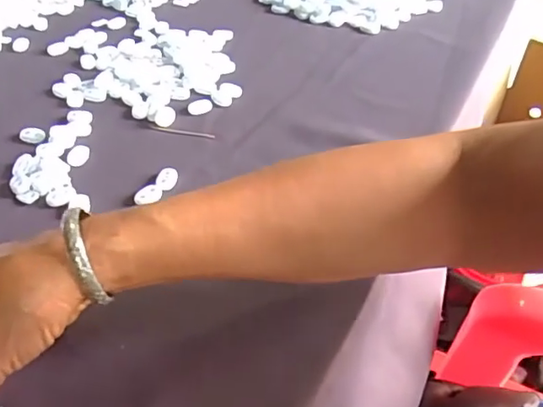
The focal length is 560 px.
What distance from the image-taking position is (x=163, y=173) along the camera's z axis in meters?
0.449

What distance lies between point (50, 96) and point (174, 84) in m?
0.122

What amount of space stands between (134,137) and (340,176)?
9.80 inches

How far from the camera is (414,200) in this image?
306 mm

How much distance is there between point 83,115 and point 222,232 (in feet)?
0.900

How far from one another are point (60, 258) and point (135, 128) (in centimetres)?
24.9

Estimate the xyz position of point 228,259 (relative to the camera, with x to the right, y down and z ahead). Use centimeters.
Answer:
(-2.3, 2.9, 30.3)

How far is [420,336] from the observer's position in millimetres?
427

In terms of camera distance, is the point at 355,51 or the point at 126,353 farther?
the point at 355,51

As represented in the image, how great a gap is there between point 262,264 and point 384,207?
0.073 metres

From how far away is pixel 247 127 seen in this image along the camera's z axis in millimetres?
510

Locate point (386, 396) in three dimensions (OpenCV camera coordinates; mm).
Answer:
(79, 132, 400)

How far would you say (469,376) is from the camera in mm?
467

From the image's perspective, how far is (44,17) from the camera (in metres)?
0.648

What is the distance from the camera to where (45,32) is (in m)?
0.626

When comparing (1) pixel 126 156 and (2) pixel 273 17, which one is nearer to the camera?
(1) pixel 126 156

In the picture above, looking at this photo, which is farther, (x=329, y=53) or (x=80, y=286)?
(x=329, y=53)

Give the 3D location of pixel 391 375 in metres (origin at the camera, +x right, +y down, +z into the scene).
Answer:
(0.084, 0.119, 0.406)

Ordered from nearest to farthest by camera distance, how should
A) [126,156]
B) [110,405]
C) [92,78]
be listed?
[110,405]
[126,156]
[92,78]

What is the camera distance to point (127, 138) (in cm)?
49.2

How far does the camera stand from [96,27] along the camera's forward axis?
0.632m

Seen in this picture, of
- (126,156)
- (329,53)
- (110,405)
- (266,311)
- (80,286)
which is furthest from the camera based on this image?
(329,53)

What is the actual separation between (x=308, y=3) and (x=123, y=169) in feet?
1.131
